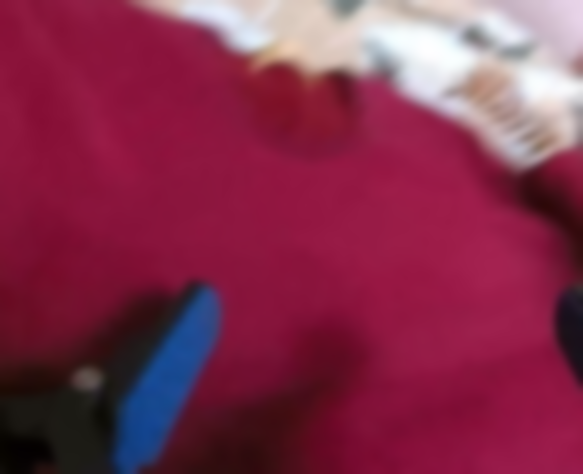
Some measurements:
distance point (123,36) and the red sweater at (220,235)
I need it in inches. Roughly 4.8 in in a straight line.
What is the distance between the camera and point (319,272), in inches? It's about 7.6 in away.
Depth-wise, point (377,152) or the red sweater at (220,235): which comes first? the red sweater at (220,235)
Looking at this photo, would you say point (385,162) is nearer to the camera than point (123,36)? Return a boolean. False
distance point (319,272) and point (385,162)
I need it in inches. Best guess: 3.9 in.
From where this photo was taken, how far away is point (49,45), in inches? Maybe 7.1 in.
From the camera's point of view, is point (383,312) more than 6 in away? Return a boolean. True
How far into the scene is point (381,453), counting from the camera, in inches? Close to 6.1 in.
